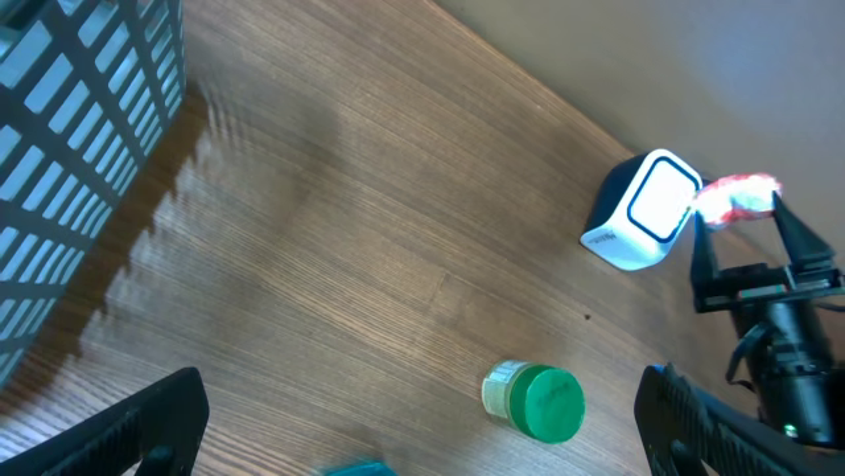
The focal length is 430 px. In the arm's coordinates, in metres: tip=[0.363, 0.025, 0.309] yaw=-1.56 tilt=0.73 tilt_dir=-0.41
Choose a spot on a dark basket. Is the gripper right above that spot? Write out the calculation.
Dark basket: pixel (79, 146)
Going straight down, the gripper lands at: (300, 341)
Offset right in the image: about -0.134 m
Offset up in the image: about 0.108 m
Image right, in the arm's axes = (cos(yaw), sin(yaw)) = (cos(-1.56), sin(-1.56)) = (0.011, -1.000)
Image up, in the arm's axes = (-sin(yaw), cos(yaw)) = (1.000, 0.011)
Move = offset right * image right + offset up * image up = -0.134 * (0.011, -1.000) + 0.108 * (1.000, 0.011) = (0.107, 0.135) m
Target = tip + move = (0.363, 0.025) + (0.107, 0.135) = (0.470, 0.160) m
Length of the move = sqrt(0.107^2 + 0.135^2) = 0.172 m
Lined up (within 0.02 m)? 0.172 >= 0.02, so no
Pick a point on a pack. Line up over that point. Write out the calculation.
Pack: pixel (736, 198)
Going straight down, the gripper lands at: (300, 341)
Offset right in the image: about 0.353 m
Offset up in the image: about 0.126 m
Image right, in the arm's axes = (cos(yaw), sin(yaw)) = (cos(-1.56), sin(-1.56)) = (0.011, -1.000)
Image up, in the arm's axes = (-sin(yaw), cos(yaw)) = (1.000, 0.011)
Move = offset right * image right + offset up * image up = 0.353 * (0.011, -1.000) + 0.126 * (1.000, 0.011) = (0.130, -0.352) m
Target = tip + move = (0.363, 0.025) + (0.130, -0.352) = (0.493, -0.327) m
Length of the move = sqrt(0.130^2 + (-0.352)^2) = 0.375 m
Lined up to begin with (within 0.02 m)? 0.375 >= 0.02, so no
